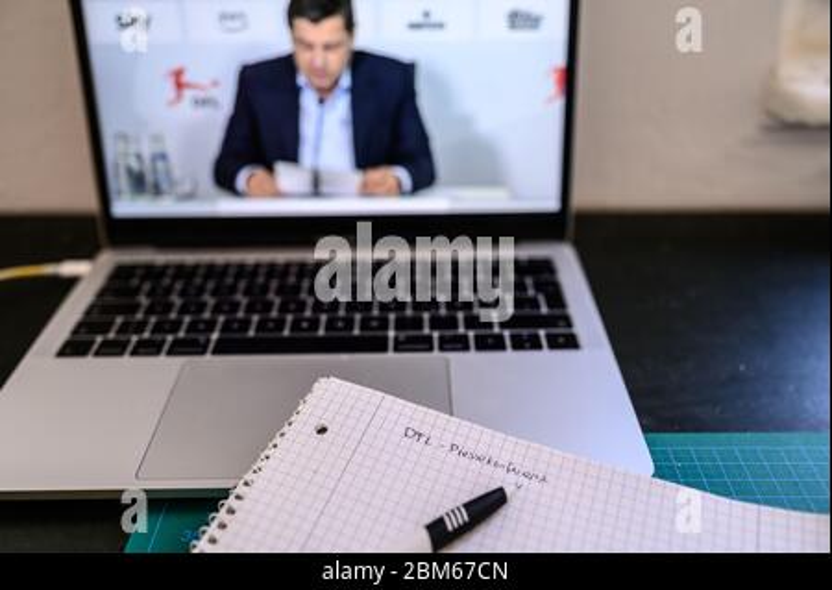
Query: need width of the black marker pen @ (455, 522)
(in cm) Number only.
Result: 1.0
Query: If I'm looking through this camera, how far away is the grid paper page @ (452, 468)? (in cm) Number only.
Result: 57.1
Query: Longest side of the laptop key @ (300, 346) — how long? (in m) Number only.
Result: 0.087
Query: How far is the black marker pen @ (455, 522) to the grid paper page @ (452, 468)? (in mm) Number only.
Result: 29
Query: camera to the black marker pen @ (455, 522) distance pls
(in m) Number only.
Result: 0.548
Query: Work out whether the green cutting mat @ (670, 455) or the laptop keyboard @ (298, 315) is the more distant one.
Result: laptop keyboard
